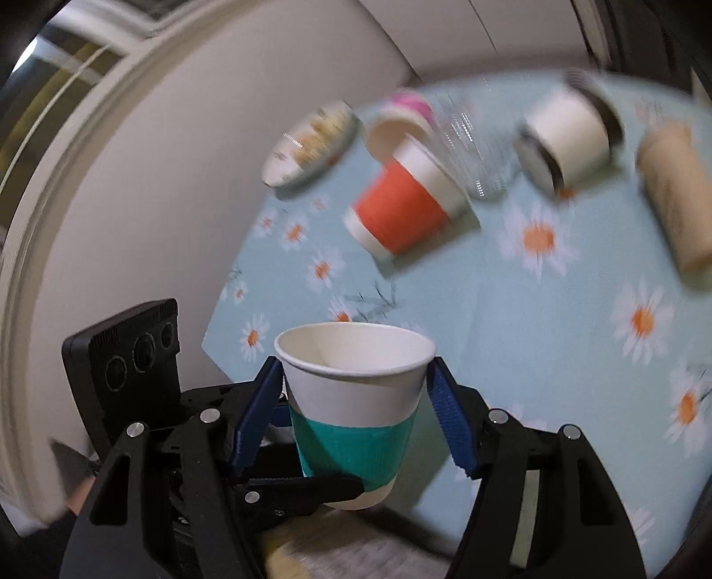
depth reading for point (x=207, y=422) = 7.0cm
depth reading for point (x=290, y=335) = 13.2cm
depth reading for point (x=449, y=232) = 22.4cm
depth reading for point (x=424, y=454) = 16.5cm
